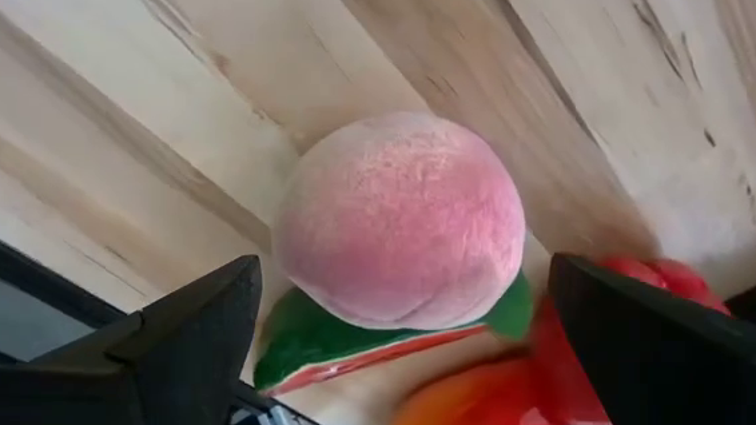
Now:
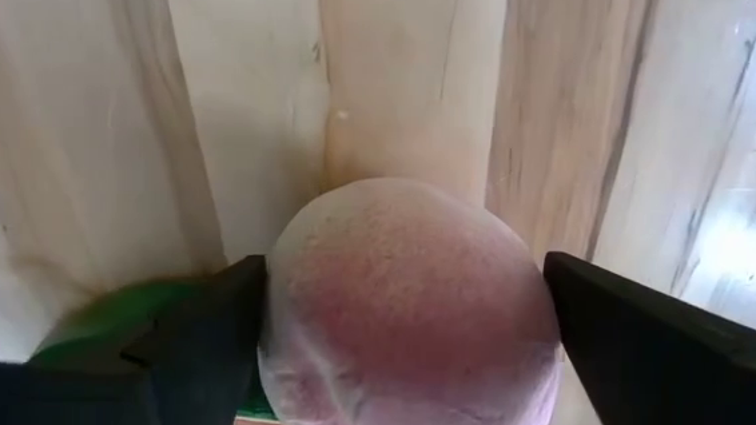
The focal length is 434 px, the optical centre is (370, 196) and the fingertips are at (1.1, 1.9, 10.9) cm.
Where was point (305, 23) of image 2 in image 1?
[238, 103]
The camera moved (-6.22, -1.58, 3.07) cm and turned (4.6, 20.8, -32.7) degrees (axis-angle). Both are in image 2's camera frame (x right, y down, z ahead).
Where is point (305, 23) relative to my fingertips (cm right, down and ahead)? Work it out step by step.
Same point in image 1: (238, 103)
Lens distortion: small
Without the rotation = (238, 103) rotated by (-4.6, -20.8, 32.7) degrees = (130, 12)
Disparity in x = 130 - 305 = -175 px
Pixels from centre = 130 - 370 = -240 px
Depth = (focal length · move right - pixels from centre · move ahead) / disparity = (434 · (-6.22) - (-240) · 3.07) / (-175) = (-2699.48 - (-736.8)) / (-175) = -1962.68 / (-175) = 11.2 cm
Right of the camera = (x - centre x) · depth / focal length = (305 - 370) · 11.2 / 434 = -1.7 cm
Down from the camera = (y - centre y) · depth / focal length = (23 - 196) · 11.2 / 434 = -4.5 cm
From the fingertips = (right, down, depth) - fingertips = (-1.7, -4.5, 11.2) - (1.1, 1.9, 10.9) = (-2.8, -6.4, 0.3) cm
Between the fingers? no
